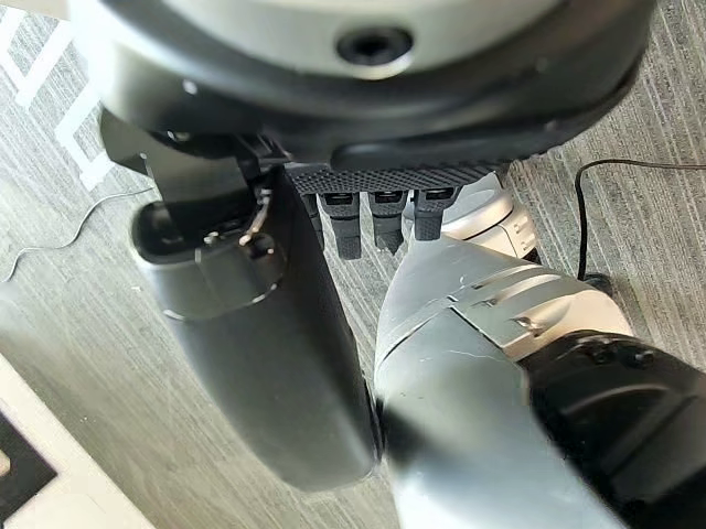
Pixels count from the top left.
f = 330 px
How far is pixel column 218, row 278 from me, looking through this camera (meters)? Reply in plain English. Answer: I'd estimate 0.06 metres.
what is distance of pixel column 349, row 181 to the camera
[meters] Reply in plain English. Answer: Depth: 0.09 metres.
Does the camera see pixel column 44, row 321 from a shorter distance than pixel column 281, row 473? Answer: no
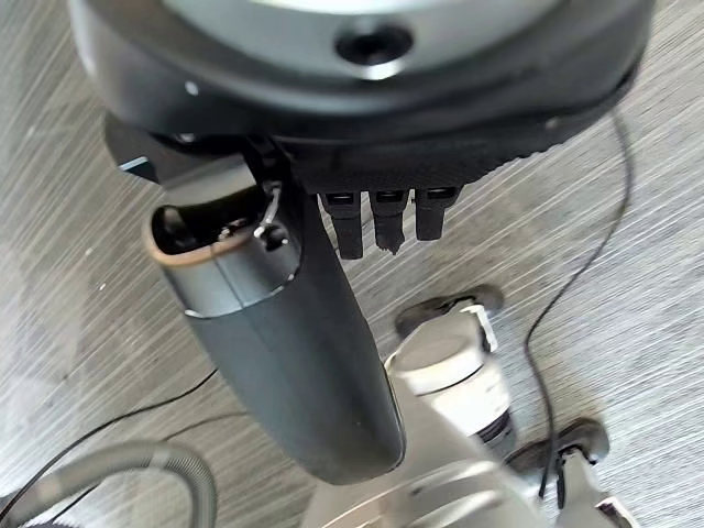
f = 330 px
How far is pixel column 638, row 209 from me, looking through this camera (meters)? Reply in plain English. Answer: I'd estimate 0.49 metres.
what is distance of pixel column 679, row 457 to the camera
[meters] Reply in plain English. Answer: Depth: 0.51 metres.
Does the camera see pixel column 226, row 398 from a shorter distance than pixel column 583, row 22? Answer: no
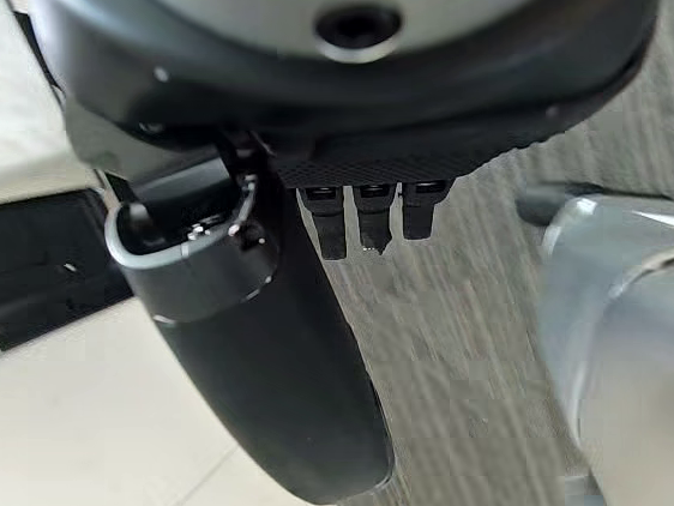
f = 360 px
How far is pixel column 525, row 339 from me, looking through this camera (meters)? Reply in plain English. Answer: I'd estimate 0.66 metres.
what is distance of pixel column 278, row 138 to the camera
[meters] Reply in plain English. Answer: Depth: 0.06 metres.
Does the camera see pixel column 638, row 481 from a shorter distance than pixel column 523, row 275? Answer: yes
